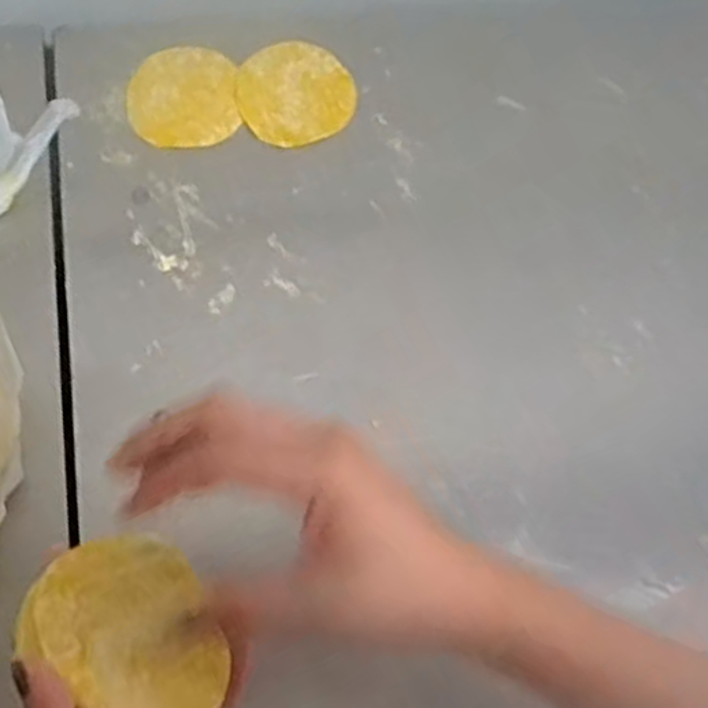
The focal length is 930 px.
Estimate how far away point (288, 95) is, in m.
0.641
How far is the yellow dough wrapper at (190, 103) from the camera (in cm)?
62.9
